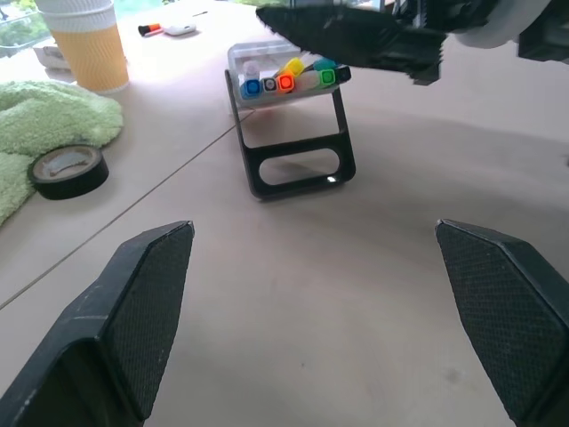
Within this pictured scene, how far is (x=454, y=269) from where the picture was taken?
9.1cm

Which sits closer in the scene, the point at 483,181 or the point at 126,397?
the point at 126,397

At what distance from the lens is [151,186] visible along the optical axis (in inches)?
10.33

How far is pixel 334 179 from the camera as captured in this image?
0.246m

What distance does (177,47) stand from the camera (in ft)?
1.579

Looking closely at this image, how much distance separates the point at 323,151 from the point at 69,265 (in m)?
0.194

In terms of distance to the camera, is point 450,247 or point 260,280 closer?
point 450,247

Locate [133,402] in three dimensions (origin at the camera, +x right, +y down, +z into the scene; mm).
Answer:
(-27, 34, 63)

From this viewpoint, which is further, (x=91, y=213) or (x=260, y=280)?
(x=91, y=213)

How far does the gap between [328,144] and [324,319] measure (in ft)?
0.412

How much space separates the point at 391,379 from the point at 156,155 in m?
0.240

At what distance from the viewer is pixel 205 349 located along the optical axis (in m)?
0.162

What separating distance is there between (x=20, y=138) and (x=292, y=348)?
24.4cm

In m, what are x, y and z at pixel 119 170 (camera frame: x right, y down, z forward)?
(-0.131, -0.035, 0.278)

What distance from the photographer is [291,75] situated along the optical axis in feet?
0.687

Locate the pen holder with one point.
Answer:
[288, 116]

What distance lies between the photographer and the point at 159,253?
0.076 m

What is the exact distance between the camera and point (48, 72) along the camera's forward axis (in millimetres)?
399
